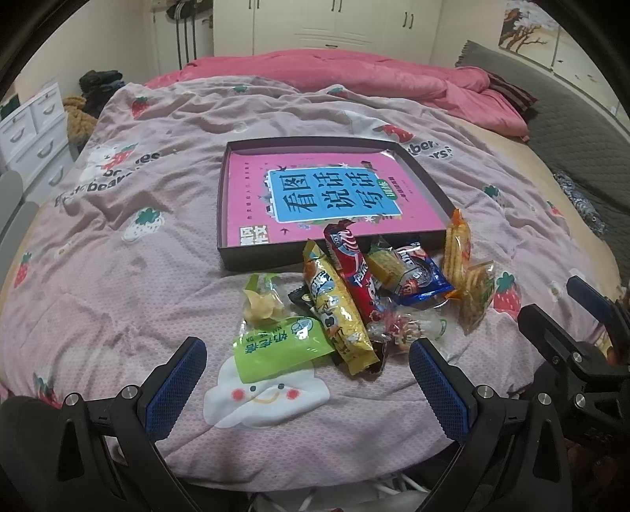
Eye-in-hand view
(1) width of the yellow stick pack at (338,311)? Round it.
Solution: Approximately 0.03 m.
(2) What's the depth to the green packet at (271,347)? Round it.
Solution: Approximately 0.18 m.
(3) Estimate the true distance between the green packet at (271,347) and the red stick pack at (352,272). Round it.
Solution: Approximately 0.09 m.
